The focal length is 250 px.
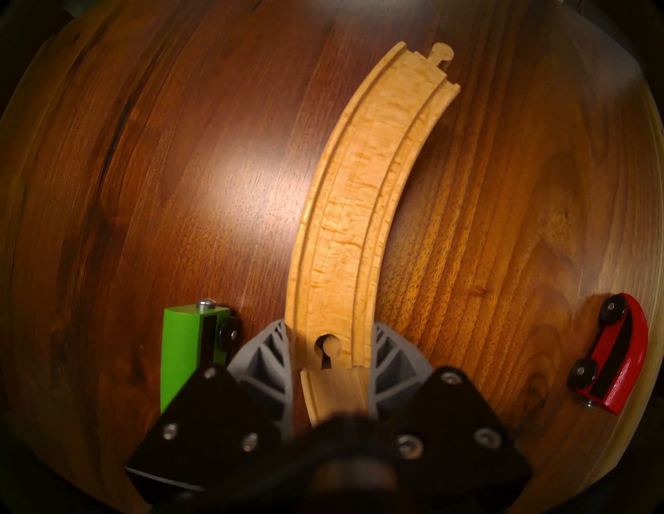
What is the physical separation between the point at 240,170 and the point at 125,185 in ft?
0.32

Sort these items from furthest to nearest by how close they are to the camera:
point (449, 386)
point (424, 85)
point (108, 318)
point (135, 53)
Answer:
point (135, 53) → point (108, 318) → point (424, 85) → point (449, 386)

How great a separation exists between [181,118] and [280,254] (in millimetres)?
129

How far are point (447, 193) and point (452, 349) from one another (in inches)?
3.42

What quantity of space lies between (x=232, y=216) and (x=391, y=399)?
13.1cm

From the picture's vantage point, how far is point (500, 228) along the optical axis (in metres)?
0.13

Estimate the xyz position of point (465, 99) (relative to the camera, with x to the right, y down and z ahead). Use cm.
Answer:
(8.4, -10.0, 14.3)

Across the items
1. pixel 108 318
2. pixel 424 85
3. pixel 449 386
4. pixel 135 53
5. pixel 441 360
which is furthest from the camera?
pixel 135 53

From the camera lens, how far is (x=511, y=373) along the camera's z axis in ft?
0.41

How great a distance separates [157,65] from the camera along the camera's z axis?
6.91 inches

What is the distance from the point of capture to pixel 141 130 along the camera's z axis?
169 millimetres

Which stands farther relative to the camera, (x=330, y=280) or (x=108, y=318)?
(x=108, y=318)

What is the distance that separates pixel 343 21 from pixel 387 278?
0.618ft

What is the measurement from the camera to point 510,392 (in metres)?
0.12

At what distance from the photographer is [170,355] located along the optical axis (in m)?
0.11

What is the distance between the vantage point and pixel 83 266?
0.17m

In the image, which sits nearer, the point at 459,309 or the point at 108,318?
the point at 459,309

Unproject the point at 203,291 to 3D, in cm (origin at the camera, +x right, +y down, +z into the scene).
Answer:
(-7.9, 2.1, 15.1)

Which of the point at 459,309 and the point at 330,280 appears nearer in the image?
the point at 330,280

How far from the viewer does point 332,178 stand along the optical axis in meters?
0.11

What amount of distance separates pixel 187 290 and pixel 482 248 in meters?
0.18

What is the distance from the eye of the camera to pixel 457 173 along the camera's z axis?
0.457 feet

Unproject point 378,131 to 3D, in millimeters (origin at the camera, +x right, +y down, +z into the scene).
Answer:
(21, -57, 110)
